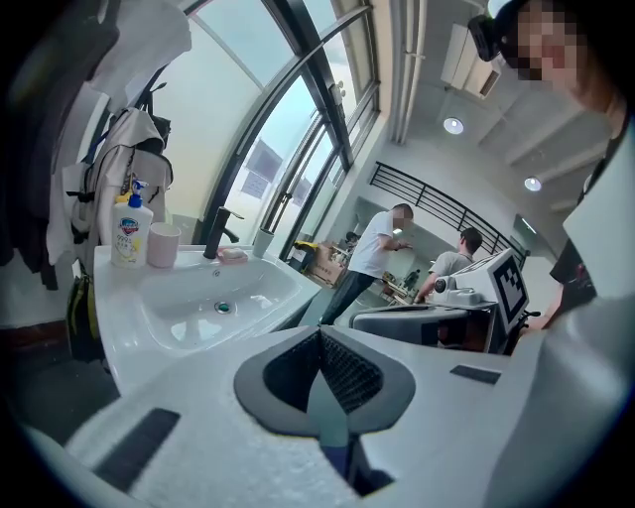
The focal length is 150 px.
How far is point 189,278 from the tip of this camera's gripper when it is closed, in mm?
453

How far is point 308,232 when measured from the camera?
10.608ft

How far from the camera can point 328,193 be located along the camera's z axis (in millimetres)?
3167

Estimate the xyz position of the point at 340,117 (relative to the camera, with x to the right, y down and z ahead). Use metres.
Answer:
(0.353, -2.012, 1.774)

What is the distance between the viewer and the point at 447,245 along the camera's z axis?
3633mm

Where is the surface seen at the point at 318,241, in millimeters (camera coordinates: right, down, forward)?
(44, -253, 3546)

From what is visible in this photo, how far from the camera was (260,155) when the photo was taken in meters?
1.269

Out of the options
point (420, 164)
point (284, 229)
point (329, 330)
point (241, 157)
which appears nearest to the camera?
point (329, 330)

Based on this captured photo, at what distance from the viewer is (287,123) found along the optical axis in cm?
129.4

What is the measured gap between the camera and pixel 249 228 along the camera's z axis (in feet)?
5.583

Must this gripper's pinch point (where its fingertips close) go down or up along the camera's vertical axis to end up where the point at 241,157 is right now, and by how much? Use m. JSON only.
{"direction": "up", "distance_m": 0.851}

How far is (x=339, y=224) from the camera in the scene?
3.904 metres

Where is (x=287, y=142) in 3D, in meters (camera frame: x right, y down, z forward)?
(-0.338, -1.245, 1.456)

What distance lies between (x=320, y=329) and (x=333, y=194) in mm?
3626

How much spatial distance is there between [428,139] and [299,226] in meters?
5.195

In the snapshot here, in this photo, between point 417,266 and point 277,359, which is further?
point 417,266

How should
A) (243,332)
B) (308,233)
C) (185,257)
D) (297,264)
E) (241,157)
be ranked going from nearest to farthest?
(243,332), (185,257), (241,157), (297,264), (308,233)

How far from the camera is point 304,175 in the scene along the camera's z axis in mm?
2051

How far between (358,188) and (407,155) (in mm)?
2219

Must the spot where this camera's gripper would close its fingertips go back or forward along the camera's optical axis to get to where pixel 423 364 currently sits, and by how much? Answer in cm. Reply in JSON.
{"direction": "back", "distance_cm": 5.9}

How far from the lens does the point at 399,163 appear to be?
12.944 feet

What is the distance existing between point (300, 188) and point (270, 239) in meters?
1.708

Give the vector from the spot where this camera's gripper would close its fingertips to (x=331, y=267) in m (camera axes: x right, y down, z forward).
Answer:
(0.295, 0.261, 2.941)

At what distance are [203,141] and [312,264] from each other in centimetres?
270.6

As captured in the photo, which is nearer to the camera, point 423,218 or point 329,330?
point 329,330

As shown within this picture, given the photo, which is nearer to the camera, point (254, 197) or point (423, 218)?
point (254, 197)

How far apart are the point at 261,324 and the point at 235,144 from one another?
1313 mm
